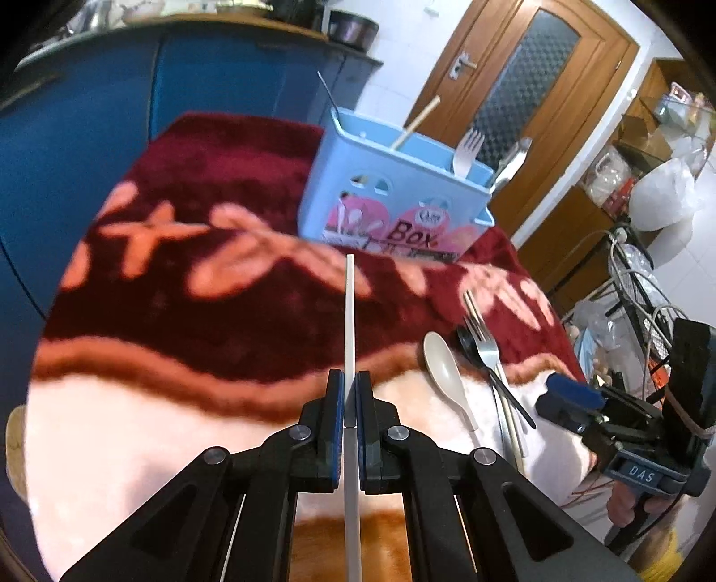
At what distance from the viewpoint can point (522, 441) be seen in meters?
0.177

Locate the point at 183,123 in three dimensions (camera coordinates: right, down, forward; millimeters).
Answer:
(-264, -288, 302)

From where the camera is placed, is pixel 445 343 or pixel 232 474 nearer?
pixel 232 474

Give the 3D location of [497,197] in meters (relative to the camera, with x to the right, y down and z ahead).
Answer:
(0.823, -0.618, 1.323)

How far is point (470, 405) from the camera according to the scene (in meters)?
0.189

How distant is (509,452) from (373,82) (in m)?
1.637

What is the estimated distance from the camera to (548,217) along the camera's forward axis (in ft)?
3.683

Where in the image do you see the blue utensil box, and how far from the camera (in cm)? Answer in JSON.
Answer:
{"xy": [394, 201], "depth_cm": 20.9}

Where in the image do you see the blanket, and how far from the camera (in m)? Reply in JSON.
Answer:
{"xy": [223, 323], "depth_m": 0.159}

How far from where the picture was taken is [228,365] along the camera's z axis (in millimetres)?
146

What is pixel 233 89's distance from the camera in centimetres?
49.9

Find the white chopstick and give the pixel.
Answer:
(349, 323)

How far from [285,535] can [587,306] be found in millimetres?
776

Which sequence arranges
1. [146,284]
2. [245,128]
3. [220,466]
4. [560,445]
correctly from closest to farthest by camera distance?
[220,466] < [146,284] < [560,445] < [245,128]

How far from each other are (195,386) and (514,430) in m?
0.234

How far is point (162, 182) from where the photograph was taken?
0.215 metres

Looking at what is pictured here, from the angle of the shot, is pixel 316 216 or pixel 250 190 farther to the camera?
pixel 250 190

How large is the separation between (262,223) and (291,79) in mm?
790

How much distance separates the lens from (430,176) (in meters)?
0.188

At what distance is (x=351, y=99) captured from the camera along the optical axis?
114.3cm
